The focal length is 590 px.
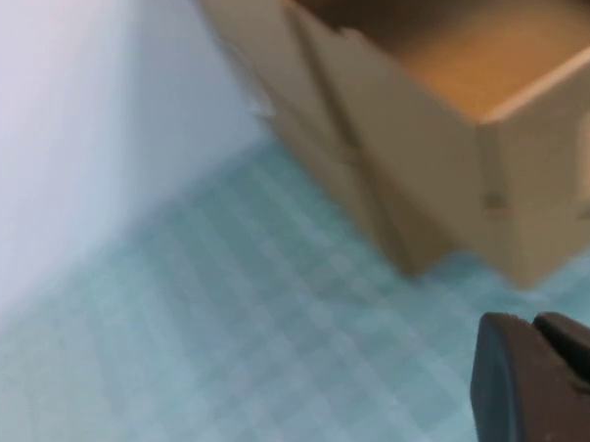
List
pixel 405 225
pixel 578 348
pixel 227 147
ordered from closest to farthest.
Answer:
pixel 578 348
pixel 405 225
pixel 227 147

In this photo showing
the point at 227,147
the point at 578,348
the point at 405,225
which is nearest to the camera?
the point at 578,348

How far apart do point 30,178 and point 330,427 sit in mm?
383

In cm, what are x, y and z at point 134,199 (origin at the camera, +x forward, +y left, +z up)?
(66.2, 17.7, 2.3)

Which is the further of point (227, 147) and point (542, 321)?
point (227, 147)

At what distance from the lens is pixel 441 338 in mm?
456

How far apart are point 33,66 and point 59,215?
159 mm

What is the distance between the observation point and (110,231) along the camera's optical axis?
0.67m

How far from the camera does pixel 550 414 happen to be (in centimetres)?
8.0

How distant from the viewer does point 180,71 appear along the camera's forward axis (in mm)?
613

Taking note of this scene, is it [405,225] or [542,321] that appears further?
[405,225]

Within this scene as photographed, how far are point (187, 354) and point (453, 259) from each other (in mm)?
258

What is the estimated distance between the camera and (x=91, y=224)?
654mm

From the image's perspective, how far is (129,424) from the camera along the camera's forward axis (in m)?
0.53

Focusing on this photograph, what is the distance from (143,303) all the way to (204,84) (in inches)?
9.49

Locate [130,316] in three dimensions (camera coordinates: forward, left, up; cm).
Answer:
(63.0, 17.3, -10.1)

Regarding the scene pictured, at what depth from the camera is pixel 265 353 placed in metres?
0.52

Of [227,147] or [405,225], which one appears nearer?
[405,225]

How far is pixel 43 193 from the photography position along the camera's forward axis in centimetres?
61.4

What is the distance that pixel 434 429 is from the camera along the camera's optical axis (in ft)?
1.36

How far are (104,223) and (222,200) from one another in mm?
132

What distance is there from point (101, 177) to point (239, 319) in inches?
8.60

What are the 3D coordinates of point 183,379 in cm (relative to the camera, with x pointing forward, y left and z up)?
(53.9, 10.1, -14.4)
